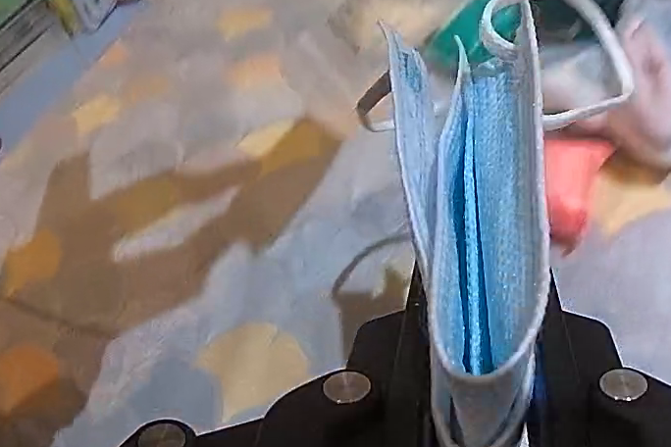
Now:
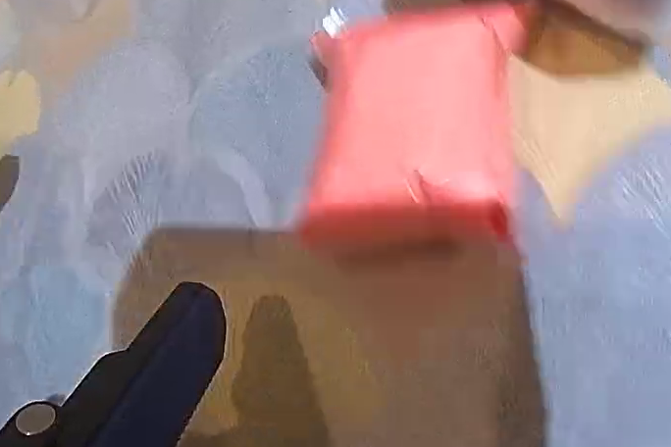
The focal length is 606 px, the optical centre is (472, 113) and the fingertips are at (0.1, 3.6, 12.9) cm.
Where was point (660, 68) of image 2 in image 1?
[668, 184]
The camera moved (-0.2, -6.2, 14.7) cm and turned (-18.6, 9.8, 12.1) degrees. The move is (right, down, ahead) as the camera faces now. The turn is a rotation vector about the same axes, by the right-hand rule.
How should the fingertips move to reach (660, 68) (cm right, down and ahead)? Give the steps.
In image 1: (668, 184)
Lens distortion: small
Without the rotation = (668, 184) rotated by (18.6, -9.8, -12.1) degrees = (551, -44)
Shift in y = -44 - 68 = -112 px
Pixels from centre = -44 - 113 = -157 px
Depth = (focal length * move down - pixels from centre * move ahead) / shift = (606 * (-6.2) - (-157) * 14.7) / (-112) = (-3757.2 - (-2307.9)) / (-112) = -1449.3 / (-112) = 12.9 cm
Right of the camera ≈ 4.2 cm
Down from the camera ≈ -1.0 cm
Offset = (right, down, depth) - fingertips = (4.2, -1.0, 12.9) - (0.1, 3.6, 12.9) = (4.1, -4.6, 0.0) cm
Between the fingers? no
